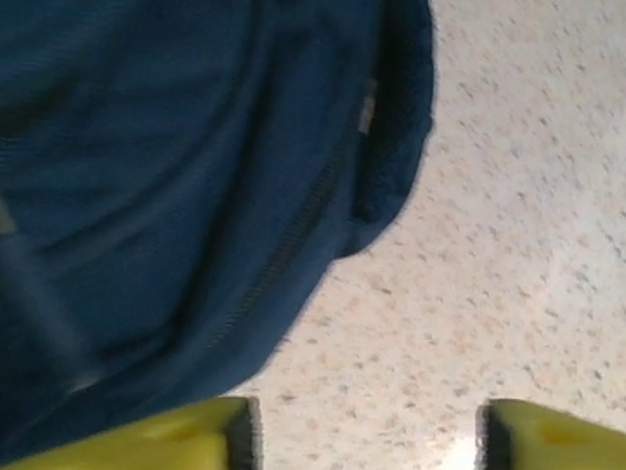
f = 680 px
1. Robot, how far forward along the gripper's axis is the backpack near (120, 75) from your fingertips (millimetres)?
Approx. 47 mm
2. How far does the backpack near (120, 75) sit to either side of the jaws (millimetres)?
Left by 44 mm
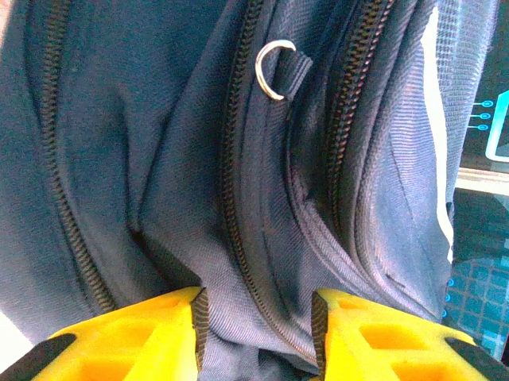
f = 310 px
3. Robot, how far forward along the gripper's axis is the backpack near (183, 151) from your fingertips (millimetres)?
Approx. 16 mm
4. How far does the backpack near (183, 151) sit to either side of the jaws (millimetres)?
Left by 22 mm
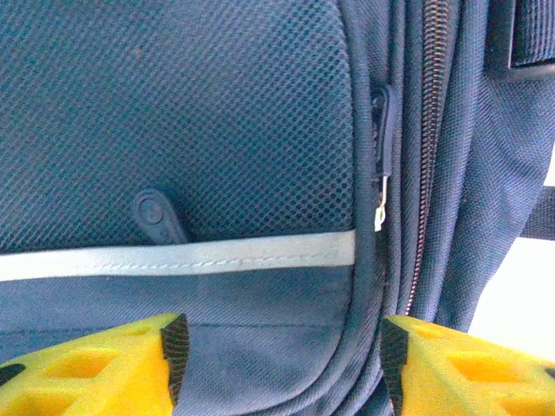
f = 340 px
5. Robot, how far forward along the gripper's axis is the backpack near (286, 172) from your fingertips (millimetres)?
Approx. 19 mm
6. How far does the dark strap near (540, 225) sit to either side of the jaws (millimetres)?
Right by 112 mm
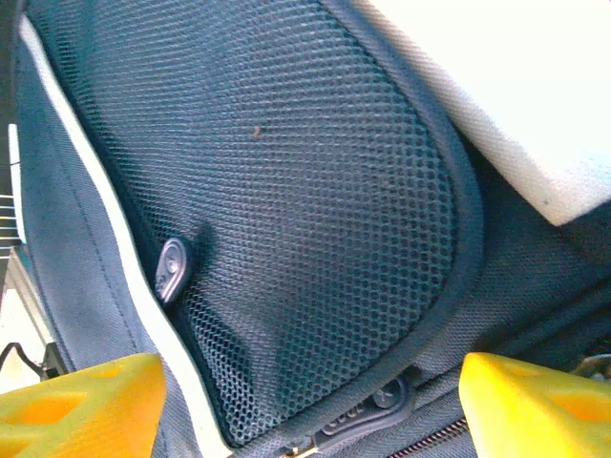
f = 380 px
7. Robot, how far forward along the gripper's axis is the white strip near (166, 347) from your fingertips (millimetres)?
Approx. 21 mm
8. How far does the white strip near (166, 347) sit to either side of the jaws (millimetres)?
Left by 46 mm
